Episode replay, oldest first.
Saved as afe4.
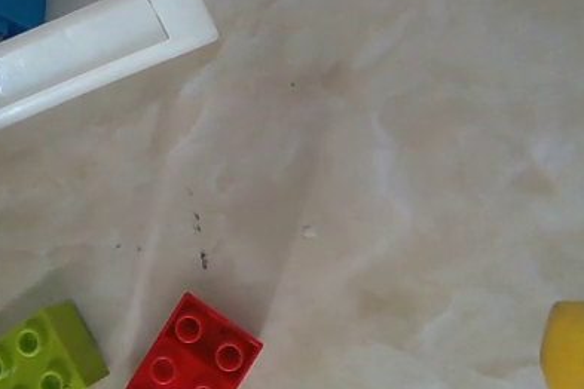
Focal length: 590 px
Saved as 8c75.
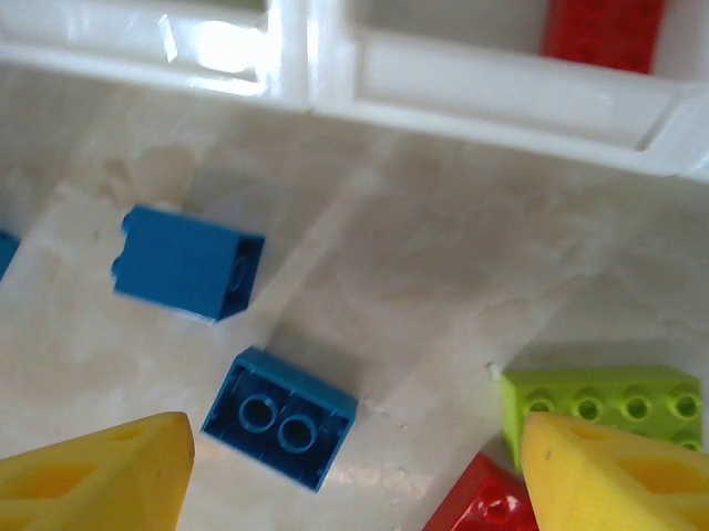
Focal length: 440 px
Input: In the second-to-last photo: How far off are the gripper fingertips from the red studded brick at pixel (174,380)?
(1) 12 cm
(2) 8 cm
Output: (1)
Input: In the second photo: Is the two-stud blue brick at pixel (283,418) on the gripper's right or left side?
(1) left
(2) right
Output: (1)
